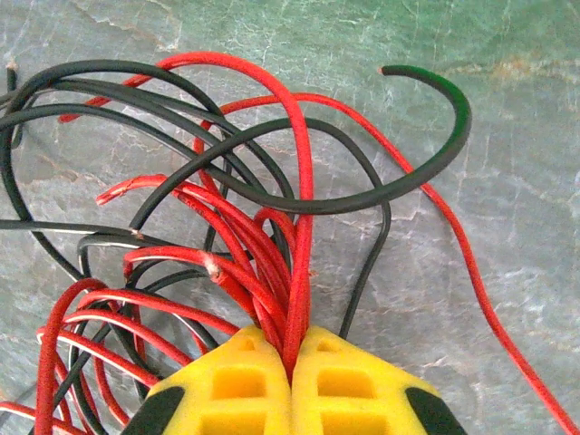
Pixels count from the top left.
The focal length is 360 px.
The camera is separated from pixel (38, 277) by 16.8 cm.
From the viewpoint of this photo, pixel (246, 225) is 9.1 cm away.
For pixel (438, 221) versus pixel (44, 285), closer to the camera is pixel (438, 221).
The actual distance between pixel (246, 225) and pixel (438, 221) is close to 8.8 cm.
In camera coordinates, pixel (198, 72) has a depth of 17.0 cm.
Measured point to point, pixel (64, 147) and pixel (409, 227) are 17.0 cm apart.
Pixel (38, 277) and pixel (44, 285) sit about 0.5 cm from each other.
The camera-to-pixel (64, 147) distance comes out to 17.6 cm.
